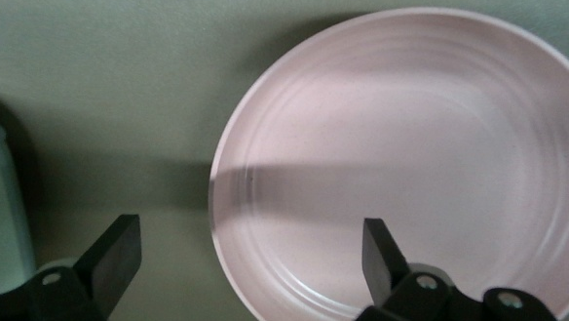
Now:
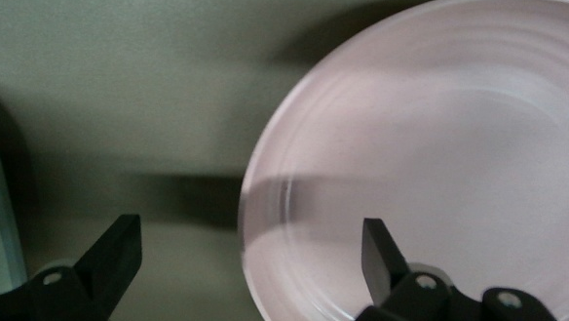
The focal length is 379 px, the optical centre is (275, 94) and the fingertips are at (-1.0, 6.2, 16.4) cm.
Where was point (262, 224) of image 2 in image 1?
[231, 210]
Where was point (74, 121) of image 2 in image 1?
[74, 126]
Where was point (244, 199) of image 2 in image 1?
[212, 187]
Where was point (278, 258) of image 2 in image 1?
[247, 240]
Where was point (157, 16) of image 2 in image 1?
[140, 37]
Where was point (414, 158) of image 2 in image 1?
[359, 150]
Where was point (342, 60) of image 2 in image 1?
[287, 66]
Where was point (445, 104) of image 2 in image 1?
[382, 103]
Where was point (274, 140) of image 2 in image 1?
[236, 136]
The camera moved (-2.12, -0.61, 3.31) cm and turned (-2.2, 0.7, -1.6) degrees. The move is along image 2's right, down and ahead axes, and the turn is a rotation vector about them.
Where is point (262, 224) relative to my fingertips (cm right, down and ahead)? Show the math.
In image 1: (231, 210)
Lens distortion: small
Without the rotation = (231, 210) rotated by (2.2, -0.7, 1.6) degrees = (224, 193)
Parallax in x = 224 - 262 = -38 px
Pixels from centre = 224 - 275 = -51 px
Depth = (focal length * move right - pixels from centre * move ahead) / parallax = (379 * (-2.12) - (-51) * 3.31) / (-38) = (-803.48 - (-168.81)) / (-38) = -634.67 / (-38) = 16.7 cm
Right of the camera = (x - centre x) * depth / focal length = (262 - 275) * 16.7 / 379 = -0.6 cm
Down from the camera = (y - centre y) * depth / focal length = (224 - 94) * 16.7 / 379 = 5.7 cm
From the fingertips = (right, down, depth) - fingertips = (-0.6, 5.7, 16.7) - (-1.0, 6.2, 16.4) = (0.4, -0.5, 0.3) cm
If I closed now, would that point be between the fingertips? yes
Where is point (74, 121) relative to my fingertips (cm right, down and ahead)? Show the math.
In image 1: (74, 126)
Lens distortion: small
Without the rotation = (74, 126) rotated by (2.2, -0.7, 1.6) degrees = (68, 106)
Parallax in y = 106 - 121 = -15 px
Pixels from centre = 106 - 94 = 12 px
Depth = (focal length * move down - pixels from centre * move ahead) / parallax = (379 * (-0.61) - 12 * 3.31) / (-15) = (-231.19 - 39.72) / (-15) = -270.91 / (-15) = 18.1 cm
Right of the camera = (x - centre x) * depth / focal length = (74 - 275) * 18.1 / 379 = -9.6 cm
Down from the camera = (y - centre y) * depth / focal length = (121 - 94) * 18.1 / 379 = 1.3 cm
From the fingertips = (right, down, depth) - fingertips = (-9.6, 1.3, 18.1) - (-1.0, 6.2, 16.4) = (-8.6, -4.9, 1.7) cm
If I closed now, would that point be between the fingertips? no
